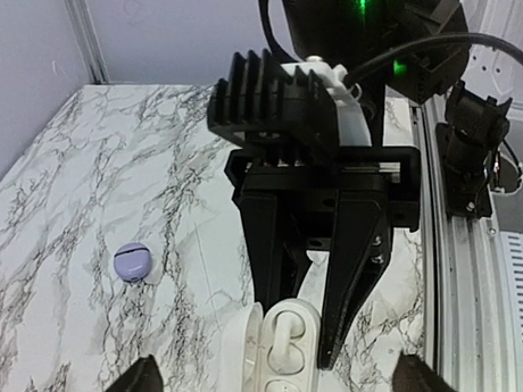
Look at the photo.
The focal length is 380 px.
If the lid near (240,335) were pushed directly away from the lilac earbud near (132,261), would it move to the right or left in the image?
Right.
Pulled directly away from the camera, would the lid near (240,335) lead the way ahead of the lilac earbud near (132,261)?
No.
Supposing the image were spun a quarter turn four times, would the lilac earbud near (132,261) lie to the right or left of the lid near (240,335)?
Left.
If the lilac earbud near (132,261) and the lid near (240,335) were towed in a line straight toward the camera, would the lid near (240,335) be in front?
Yes.
